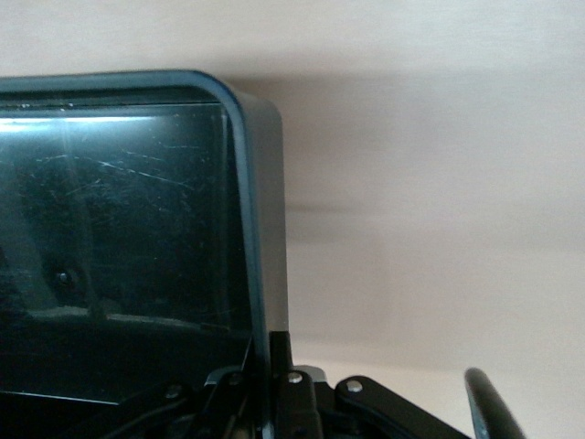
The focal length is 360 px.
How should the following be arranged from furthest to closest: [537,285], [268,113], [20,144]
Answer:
[537,285]
[20,144]
[268,113]

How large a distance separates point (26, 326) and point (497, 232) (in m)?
0.34

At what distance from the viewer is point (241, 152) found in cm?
9.5

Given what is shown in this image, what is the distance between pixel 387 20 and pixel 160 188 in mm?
166

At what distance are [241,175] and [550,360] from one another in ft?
1.10

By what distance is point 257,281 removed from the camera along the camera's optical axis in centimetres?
11.6

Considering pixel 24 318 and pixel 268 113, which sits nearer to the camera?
pixel 268 113

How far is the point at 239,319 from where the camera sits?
22.2 centimetres

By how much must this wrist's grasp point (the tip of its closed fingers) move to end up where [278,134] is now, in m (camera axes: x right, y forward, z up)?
(0.003, 0.008, 0.102)

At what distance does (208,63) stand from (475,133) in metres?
0.18

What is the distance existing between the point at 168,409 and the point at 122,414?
1.2cm

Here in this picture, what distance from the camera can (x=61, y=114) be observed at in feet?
0.61

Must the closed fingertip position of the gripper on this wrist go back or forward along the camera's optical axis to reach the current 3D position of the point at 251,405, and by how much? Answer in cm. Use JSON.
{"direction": "back", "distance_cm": 4.6}

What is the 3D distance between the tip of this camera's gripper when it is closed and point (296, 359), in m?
0.20

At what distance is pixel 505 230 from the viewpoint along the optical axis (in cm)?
25.4

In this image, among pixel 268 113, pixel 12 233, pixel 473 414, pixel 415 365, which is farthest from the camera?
pixel 415 365

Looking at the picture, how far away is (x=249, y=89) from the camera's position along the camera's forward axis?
239mm

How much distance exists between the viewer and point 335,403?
108 millimetres

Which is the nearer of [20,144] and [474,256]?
[20,144]

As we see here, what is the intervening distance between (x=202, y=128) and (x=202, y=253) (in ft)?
0.25

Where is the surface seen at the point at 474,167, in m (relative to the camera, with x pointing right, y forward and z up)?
(0.122, 0.238, 0.036)

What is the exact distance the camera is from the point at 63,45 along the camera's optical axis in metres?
0.25

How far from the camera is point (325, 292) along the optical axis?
305mm

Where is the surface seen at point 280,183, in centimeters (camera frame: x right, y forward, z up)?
(-0.7, 16.8, 1.8)

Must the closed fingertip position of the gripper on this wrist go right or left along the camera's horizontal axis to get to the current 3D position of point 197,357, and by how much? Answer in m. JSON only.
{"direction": "left", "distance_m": 0.054}

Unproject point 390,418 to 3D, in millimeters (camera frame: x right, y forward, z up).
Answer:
(26, 95, -53)

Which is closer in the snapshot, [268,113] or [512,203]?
[268,113]
